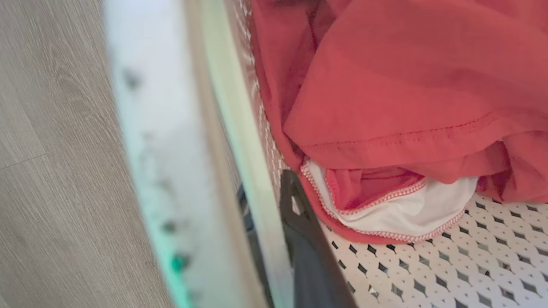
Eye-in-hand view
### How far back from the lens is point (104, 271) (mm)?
about 431 millimeters

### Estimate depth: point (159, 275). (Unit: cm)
about 43.9 centimeters

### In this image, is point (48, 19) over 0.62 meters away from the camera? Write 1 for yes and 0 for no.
0

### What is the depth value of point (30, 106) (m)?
about 0.362 meters

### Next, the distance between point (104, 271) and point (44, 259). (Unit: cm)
about 8.7 centimeters

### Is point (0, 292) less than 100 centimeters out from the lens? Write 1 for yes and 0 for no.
1

